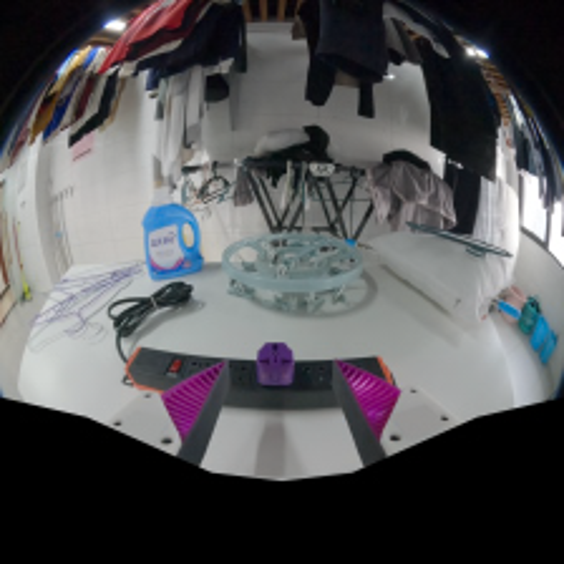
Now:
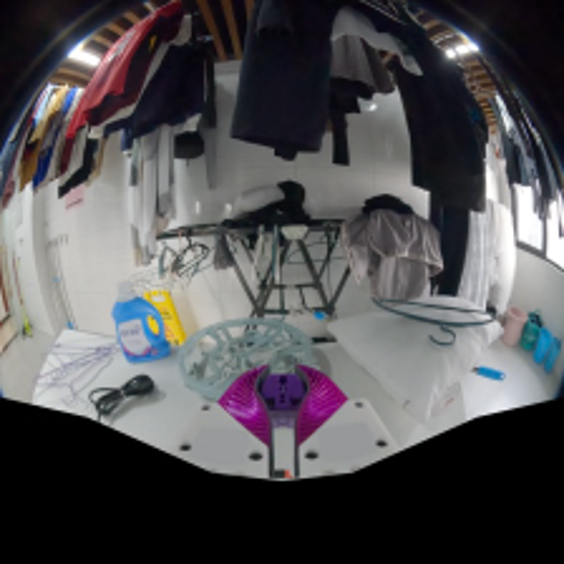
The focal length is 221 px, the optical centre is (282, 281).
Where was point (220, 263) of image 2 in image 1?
[240, 197]
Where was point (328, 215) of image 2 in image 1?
[348, 163]
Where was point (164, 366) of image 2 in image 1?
[198, 279]
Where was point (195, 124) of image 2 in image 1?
[227, 67]
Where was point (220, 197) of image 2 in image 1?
[241, 139]
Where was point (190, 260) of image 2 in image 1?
[214, 191]
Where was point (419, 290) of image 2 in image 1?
hidden
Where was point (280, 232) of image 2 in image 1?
[308, 169]
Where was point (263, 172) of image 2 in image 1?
[285, 118]
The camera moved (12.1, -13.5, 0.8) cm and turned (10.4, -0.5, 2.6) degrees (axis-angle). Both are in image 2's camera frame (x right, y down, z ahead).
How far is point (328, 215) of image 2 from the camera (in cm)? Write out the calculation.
Same point in image 1: (348, 163)
Lens distortion: too large to triangulate
Depth by eye ≈ 154.0 cm
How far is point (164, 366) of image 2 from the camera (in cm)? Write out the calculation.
Same point in image 1: (198, 279)
Lens distortion: too large to triangulate
Depth by eye ≈ 51.2 cm
